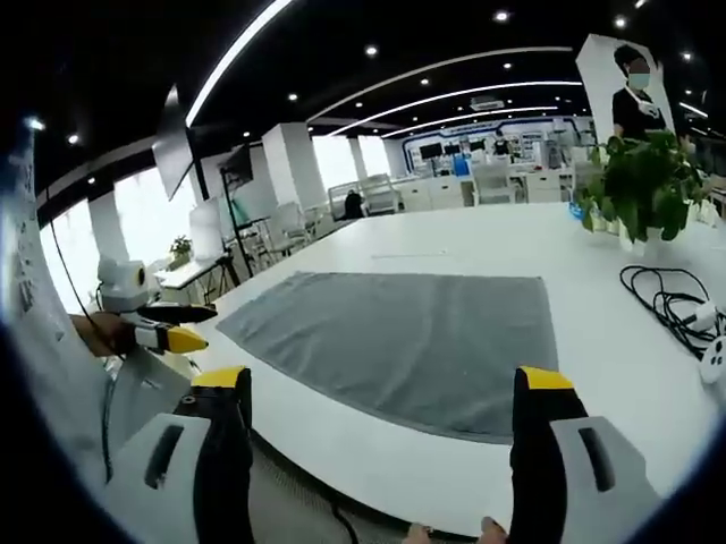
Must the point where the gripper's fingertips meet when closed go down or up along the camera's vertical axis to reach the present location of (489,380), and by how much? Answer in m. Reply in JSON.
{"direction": "down", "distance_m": 0.081}

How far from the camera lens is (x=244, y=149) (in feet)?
5.535

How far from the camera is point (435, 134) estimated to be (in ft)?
18.257

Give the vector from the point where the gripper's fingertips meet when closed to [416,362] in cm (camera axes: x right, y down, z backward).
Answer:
(4.5, 7.6, -17.4)

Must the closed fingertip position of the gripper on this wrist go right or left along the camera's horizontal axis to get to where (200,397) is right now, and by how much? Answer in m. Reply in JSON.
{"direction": "left", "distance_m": 0.081}

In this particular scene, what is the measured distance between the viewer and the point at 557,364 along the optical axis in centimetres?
21.4

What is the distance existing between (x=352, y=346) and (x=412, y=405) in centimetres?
15.3

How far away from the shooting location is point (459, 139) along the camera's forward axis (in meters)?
5.396

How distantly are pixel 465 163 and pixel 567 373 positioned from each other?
11.728ft

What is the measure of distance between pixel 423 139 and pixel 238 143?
4604 millimetres

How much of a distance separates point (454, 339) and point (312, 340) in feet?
0.791

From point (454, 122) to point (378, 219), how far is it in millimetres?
5748

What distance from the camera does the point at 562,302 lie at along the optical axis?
1.014ft

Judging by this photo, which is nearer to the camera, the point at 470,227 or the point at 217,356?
the point at 217,356

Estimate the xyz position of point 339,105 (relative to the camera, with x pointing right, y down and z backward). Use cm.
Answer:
(-76.5, -343.3, -434.4)

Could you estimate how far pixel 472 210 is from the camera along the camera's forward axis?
1.027 metres

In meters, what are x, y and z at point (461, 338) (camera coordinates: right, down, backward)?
(0.124, 0.106, -0.320)

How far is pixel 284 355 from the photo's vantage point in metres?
0.377

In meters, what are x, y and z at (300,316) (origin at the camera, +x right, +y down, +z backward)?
(-0.163, 0.113, -0.496)

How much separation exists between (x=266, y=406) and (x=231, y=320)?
36.9 cm

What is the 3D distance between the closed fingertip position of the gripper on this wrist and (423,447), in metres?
0.142

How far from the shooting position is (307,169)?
4513 millimetres

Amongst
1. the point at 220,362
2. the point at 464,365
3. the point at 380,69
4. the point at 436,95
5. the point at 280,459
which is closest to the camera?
the point at 280,459

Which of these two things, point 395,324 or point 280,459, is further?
point 395,324

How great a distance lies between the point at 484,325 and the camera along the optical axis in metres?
0.328

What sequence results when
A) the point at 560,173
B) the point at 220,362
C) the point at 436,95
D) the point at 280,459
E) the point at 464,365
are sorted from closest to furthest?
the point at 280,459, the point at 464,365, the point at 220,362, the point at 560,173, the point at 436,95

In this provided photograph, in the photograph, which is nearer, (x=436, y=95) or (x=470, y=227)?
(x=470, y=227)
